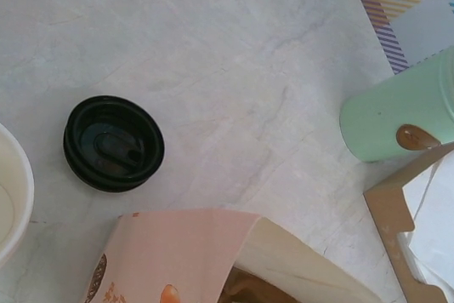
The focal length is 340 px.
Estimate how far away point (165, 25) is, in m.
0.380
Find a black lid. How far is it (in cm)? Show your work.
Location: (113, 141)
Edges: (76, 108), (146, 179)
Size in the image = sqrt((146 - 76)^2 + (179 - 108)^2) = 100 px
Physical size: about 8.7 cm
Depth = focal length * physical size / size in the image = 340 * 8.7 / 100 = 29.6 cm
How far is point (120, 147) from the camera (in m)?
0.316
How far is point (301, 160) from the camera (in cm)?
44.0
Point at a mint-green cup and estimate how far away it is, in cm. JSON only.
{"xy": [425, 97], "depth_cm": 37.4}
